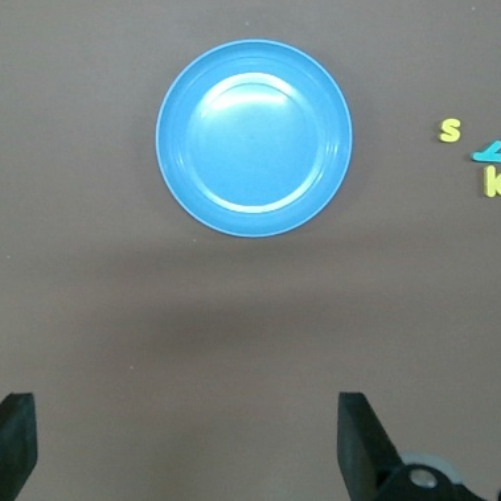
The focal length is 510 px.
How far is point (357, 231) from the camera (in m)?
0.551
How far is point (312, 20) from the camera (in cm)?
52.1
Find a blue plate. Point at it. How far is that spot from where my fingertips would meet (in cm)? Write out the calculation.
Where the fingertips would meet: at (188, 404), depth ≈ 16.4 cm
Blue plate: at (253, 132), depth ≈ 52.9 cm
Ahead = object depth - fingertip depth = 52.9 - 16.4 = 36.5 cm
Right of the fingertips ≈ 4.4 cm
Down from the fingertips ≈ -14.3 cm
Distance = √(ahead² + right² + down²) = √(36.5² + 4.4² + (-14.3)²) = 39.4 cm
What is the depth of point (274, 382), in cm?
57.6
